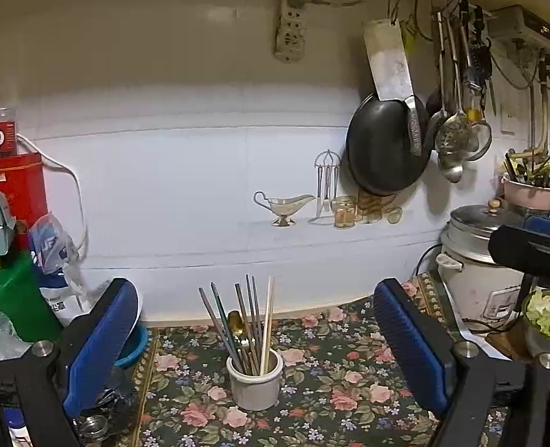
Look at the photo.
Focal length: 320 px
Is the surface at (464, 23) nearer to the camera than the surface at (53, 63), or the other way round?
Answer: The surface at (53, 63)
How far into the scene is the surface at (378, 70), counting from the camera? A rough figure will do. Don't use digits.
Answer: Five hundred seventy-one millimetres
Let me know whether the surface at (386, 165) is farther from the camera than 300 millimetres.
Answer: Yes
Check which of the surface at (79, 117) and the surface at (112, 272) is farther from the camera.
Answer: The surface at (112, 272)
